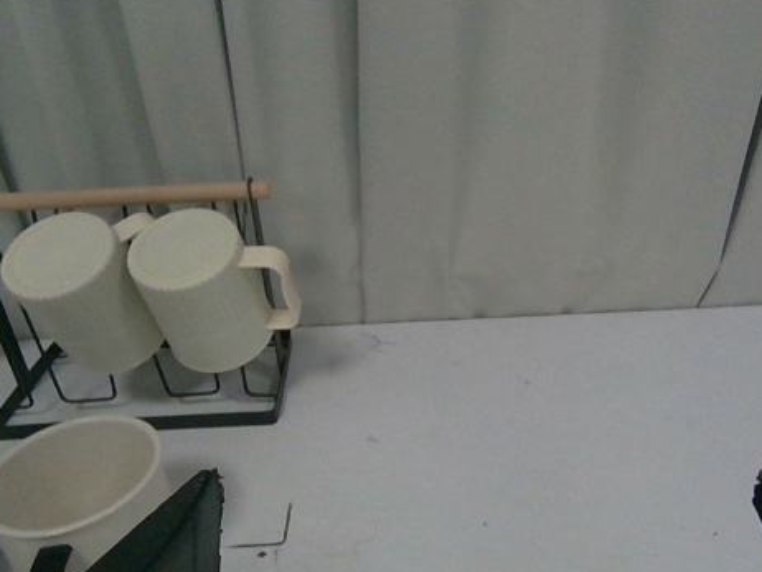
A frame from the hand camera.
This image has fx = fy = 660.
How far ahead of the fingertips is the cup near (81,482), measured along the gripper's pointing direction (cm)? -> 22.5 cm.
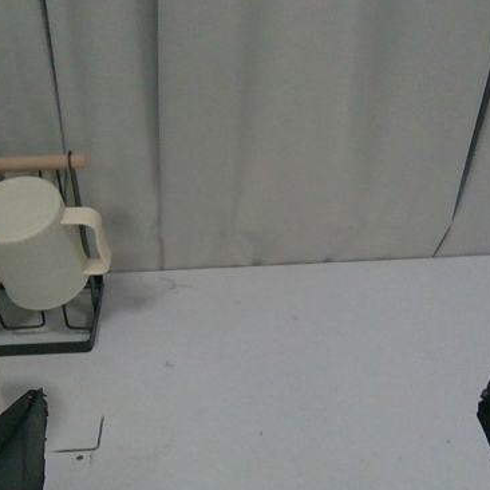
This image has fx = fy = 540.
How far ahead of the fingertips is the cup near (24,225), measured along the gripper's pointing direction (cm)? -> 31.3 cm.
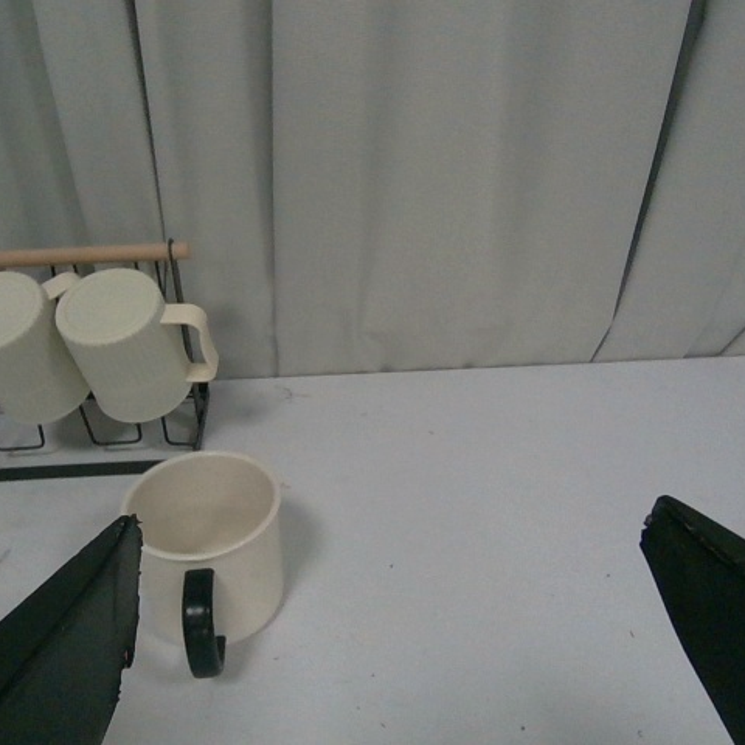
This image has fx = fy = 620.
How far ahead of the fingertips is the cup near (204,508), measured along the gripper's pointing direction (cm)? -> 25.2 cm.
